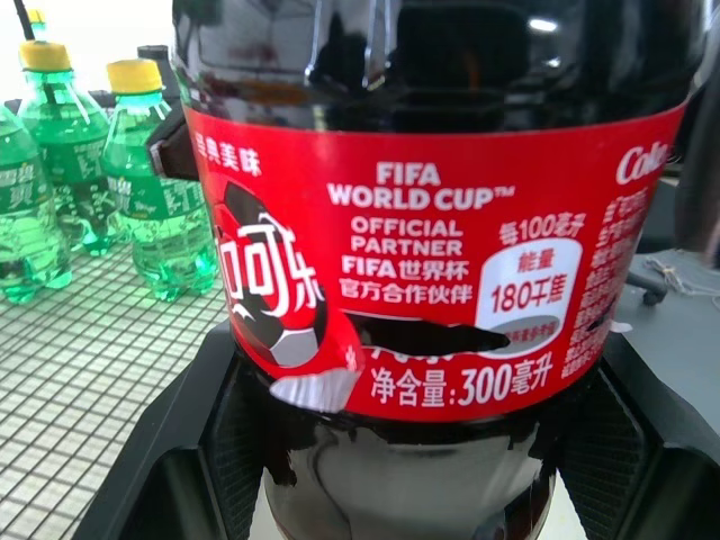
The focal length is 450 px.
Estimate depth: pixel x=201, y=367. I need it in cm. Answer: 6.7 cm
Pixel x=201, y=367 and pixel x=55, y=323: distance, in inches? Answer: 12.2 in
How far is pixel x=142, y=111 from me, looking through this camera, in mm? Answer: 268 mm
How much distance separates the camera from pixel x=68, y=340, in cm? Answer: 29.6 cm
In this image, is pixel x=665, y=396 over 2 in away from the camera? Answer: yes
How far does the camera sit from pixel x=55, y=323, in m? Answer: 0.310 m
